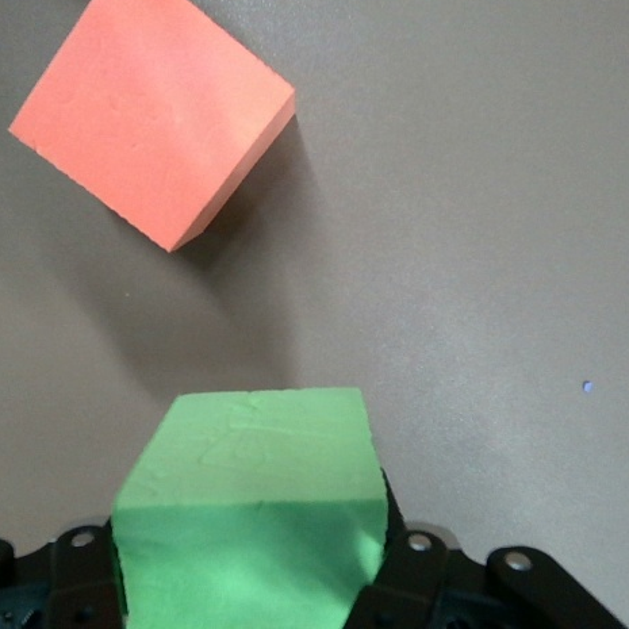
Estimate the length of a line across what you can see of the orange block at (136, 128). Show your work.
True size ≈ 6.1 cm
Edges: (89, 192), (216, 24)
Size in pixels = √((216 − 89)² + (192 − 24)²) = 211 px
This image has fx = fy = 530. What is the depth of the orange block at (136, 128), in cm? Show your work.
Distance = focal length × true size / size in pixels = 530 × 6.1 / 211 = 15.3 cm
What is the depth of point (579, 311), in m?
0.229
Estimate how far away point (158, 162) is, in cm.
15.6
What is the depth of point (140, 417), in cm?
24.0
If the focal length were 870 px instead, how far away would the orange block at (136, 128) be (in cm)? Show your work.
Distance = focal length × true size / size in pixels = 870 × 6.1 / 211 = 25.2 cm
